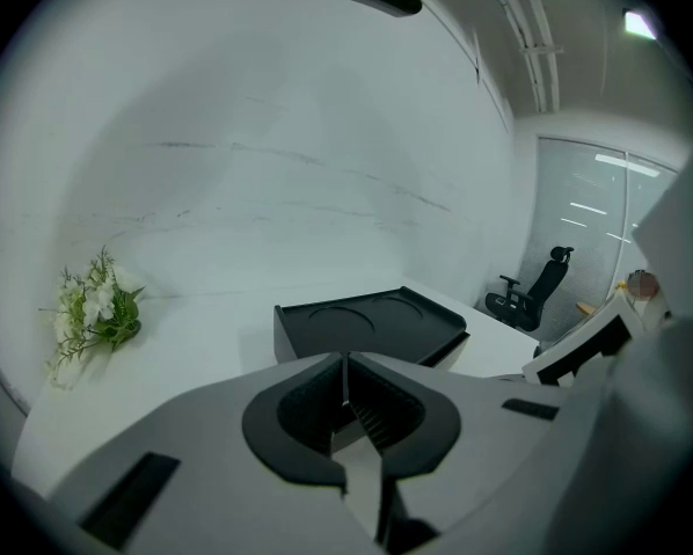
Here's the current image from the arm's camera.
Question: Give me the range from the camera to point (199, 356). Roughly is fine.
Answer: 0.19 metres

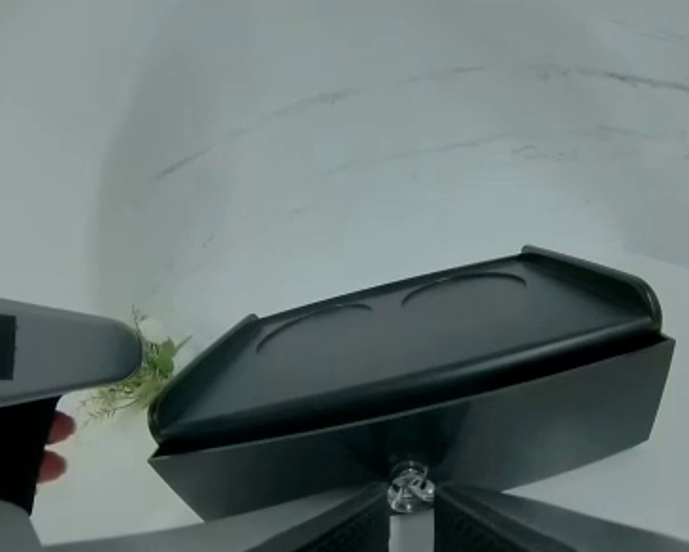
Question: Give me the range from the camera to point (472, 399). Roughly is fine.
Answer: 0.09 metres

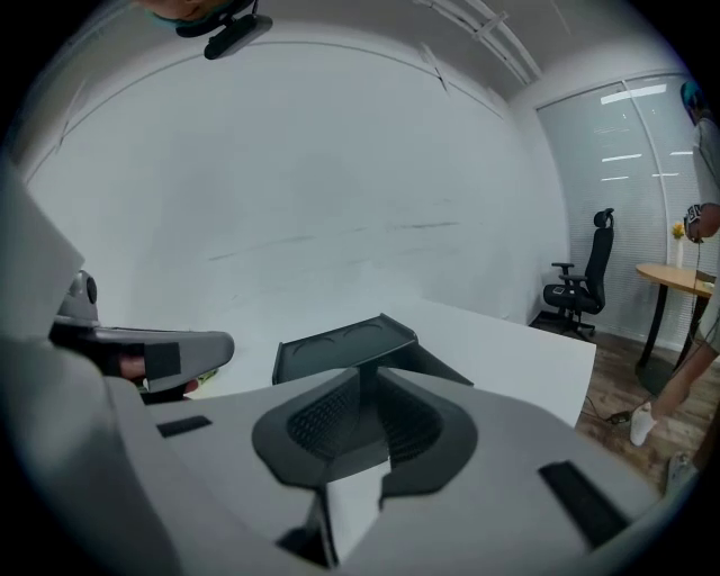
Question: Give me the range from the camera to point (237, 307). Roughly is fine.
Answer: 0.44 metres

